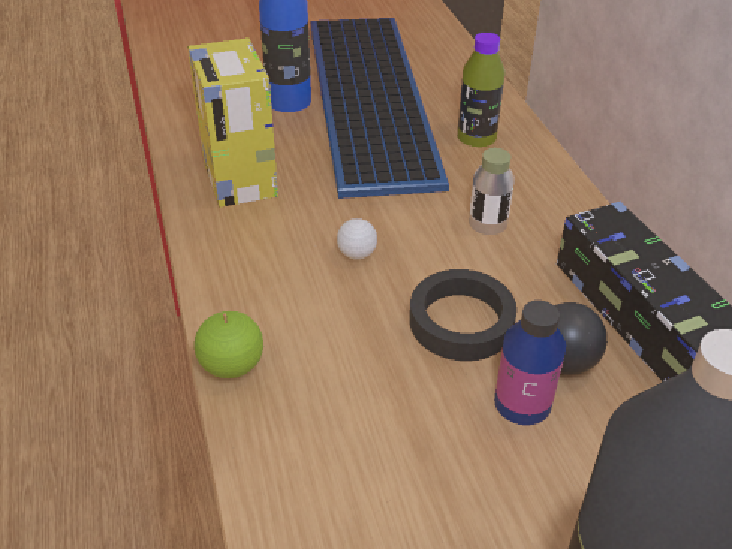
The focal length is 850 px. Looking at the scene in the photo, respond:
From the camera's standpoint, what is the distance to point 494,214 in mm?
914

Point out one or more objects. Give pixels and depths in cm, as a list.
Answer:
- bottle (285,26): 103.6 cm

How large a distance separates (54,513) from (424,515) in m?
1.046

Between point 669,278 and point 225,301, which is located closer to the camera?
point 669,278

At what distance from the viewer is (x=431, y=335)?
2.591 feet

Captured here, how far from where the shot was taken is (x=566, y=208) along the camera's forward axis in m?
0.970

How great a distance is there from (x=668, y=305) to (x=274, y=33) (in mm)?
580

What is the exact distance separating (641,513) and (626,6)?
1.119m

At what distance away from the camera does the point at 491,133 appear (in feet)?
3.460

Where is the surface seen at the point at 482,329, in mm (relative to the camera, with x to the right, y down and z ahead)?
(114, 54, 826)

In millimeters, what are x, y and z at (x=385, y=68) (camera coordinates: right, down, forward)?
(27, -287, 1175)

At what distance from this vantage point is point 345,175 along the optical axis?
985mm

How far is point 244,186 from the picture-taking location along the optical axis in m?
0.957

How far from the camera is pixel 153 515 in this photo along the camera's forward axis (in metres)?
1.506

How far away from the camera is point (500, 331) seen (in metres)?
0.791

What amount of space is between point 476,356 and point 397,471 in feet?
0.479
